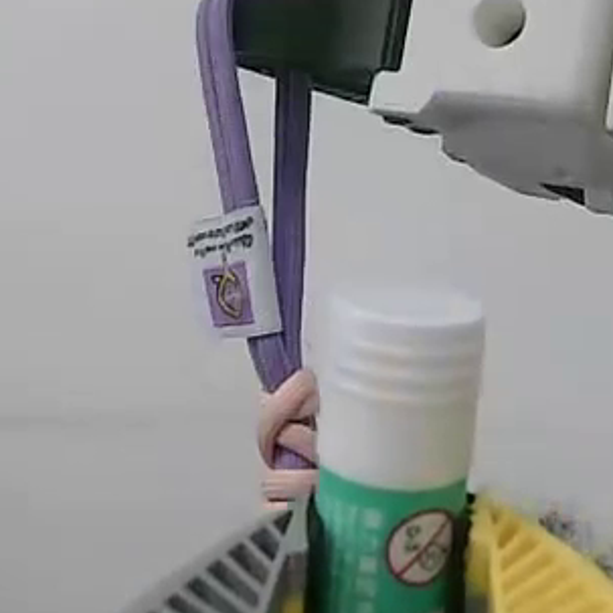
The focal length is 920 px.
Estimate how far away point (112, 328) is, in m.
0.910
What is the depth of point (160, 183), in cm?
88.7
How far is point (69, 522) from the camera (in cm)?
93.5
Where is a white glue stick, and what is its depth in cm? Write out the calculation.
Pixel: (401, 484)
Edge pixels: (321, 518), (454, 526)
Size in the image = sqrt((454 - 321)^2 + (526 - 518)^2) = 133 px
Real size ≈ 1.6 cm
Distance = focal length * real size / size in the image = 920 * 1.6 / 133 = 11.1 cm
